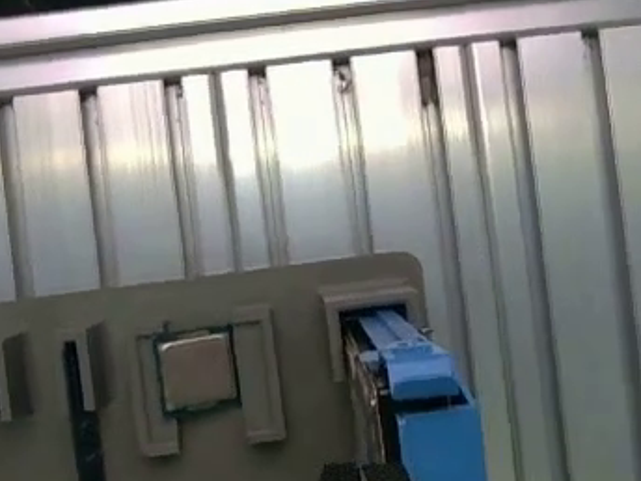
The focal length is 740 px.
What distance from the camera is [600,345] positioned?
0.354 metres

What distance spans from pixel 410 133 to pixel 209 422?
16.3cm

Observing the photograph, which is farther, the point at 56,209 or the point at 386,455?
the point at 56,209

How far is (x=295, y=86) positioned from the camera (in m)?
0.348

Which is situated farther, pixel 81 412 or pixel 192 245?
pixel 192 245

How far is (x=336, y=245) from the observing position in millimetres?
349

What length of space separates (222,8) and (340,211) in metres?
0.110

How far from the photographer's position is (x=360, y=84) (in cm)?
34.8

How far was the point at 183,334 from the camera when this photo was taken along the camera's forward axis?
330 millimetres

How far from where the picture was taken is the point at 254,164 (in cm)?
34.8

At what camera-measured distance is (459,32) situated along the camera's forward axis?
348 mm

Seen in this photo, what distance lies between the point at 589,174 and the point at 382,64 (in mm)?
112

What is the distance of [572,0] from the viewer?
13.79 inches

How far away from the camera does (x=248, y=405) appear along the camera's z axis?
1.089 ft

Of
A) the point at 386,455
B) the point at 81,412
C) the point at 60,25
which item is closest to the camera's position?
the point at 386,455

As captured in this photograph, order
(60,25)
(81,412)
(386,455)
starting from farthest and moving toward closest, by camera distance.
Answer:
1. (60,25)
2. (81,412)
3. (386,455)

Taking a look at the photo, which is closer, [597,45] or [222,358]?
[222,358]

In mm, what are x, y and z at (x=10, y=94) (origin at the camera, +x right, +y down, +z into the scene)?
(-146, -69, 344)

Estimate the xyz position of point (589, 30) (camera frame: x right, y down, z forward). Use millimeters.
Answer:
(130, -101, 354)

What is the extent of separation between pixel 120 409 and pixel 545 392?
0.198 metres

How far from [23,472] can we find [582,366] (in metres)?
0.264

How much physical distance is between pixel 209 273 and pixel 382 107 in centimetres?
11.3

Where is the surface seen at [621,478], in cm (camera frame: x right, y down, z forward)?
(14.3, 11.3, 35.5)
